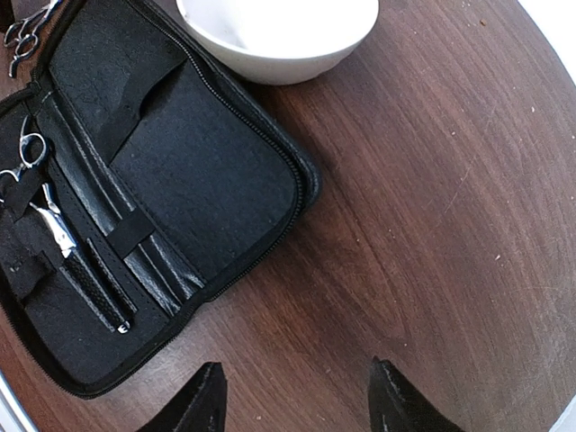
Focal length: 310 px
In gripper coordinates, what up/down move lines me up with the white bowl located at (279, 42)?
The up/down offset of the white bowl located at (279, 42) from the tool axis, in gripper coordinates, is 0.120 m up.

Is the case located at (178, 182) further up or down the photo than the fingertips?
The case located at (178, 182) is further up in the photo.

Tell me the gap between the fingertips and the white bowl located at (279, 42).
Around 0.198 m to the white bowl located at (279, 42).

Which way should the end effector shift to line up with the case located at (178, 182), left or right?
Left, no doubt.

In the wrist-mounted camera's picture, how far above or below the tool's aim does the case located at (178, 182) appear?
That's 0.041 m up, gripper frame.

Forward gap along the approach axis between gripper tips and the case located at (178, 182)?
Estimated 0.085 m.

